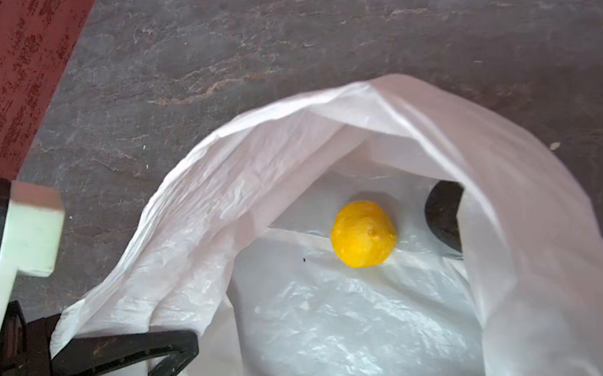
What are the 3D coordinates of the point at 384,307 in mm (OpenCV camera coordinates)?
(70, 100, 345)

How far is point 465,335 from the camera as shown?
0.325m

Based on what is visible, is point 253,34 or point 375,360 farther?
point 253,34

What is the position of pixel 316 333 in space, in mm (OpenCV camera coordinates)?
(12, 128, 348)

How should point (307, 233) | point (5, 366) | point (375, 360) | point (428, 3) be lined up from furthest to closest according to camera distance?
point (428, 3) → point (307, 233) → point (375, 360) → point (5, 366)

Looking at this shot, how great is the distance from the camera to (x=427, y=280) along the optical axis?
0.345m

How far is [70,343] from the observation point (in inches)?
5.71

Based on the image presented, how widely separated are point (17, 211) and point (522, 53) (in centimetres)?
42.0

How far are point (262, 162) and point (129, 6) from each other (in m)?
0.551

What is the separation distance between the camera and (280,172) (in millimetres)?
181

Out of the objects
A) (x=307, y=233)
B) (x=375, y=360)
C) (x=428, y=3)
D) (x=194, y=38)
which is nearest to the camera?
(x=375, y=360)

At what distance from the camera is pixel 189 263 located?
173 mm

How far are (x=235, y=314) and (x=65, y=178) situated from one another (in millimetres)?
338

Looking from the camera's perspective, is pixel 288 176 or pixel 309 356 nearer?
pixel 288 176

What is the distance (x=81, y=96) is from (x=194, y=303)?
50.0 centimetres

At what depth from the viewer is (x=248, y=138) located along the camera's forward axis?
0.151 metres

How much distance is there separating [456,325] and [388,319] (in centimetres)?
5.1

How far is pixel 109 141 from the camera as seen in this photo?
49.5cm

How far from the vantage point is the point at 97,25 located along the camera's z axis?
587 mm

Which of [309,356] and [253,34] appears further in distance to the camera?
[253,34]

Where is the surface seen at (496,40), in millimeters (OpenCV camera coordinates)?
(173, -125, 407)

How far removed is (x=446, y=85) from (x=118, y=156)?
39.6 cm

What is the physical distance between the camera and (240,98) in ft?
1.509
